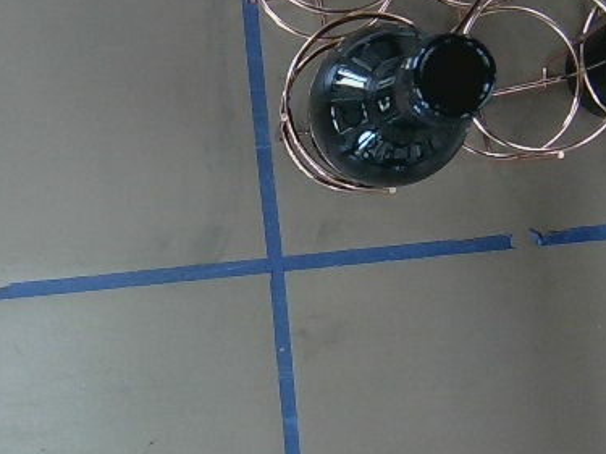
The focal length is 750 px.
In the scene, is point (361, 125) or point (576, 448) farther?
point (576, 448)

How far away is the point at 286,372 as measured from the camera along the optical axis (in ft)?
1.62

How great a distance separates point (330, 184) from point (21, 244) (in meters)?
0.21

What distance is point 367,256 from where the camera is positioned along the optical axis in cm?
49.2

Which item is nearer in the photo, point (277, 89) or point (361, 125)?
point (361, 125)

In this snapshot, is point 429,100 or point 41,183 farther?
point 41,183

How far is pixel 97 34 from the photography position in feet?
1.56

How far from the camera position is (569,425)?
1.654 feet

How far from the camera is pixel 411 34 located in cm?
32.6

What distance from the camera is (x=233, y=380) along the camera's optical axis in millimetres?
491

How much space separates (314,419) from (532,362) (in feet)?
0.49

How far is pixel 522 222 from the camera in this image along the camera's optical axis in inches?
19.56

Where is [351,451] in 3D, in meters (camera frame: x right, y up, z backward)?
(0.032, -0.149, -0.497)

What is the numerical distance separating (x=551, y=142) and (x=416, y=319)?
140 millimetres

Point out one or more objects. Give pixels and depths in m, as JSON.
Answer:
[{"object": "wine", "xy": [375, 125], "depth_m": 0.301}]

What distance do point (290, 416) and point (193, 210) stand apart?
15.0 centimetres

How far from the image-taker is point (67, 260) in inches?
18.98

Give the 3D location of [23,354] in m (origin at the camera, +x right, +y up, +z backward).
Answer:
(-0.184, -0.084, -0.483)
